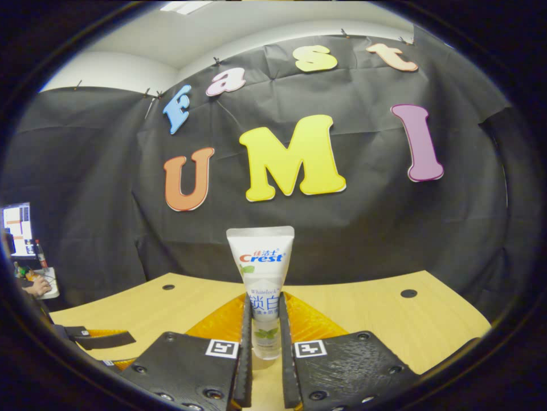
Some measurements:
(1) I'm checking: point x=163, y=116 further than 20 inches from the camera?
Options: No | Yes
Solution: Yes
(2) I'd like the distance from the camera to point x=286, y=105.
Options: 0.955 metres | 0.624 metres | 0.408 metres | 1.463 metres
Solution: 0.624 metres
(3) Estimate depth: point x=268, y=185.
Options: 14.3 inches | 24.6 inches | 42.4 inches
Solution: 24.6 inches
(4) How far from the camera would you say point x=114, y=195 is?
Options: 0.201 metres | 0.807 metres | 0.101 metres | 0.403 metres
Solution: 0.807 metres
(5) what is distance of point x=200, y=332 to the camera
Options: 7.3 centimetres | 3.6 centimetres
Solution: 7.3 centimetres
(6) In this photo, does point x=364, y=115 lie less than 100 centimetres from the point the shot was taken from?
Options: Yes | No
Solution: Yes
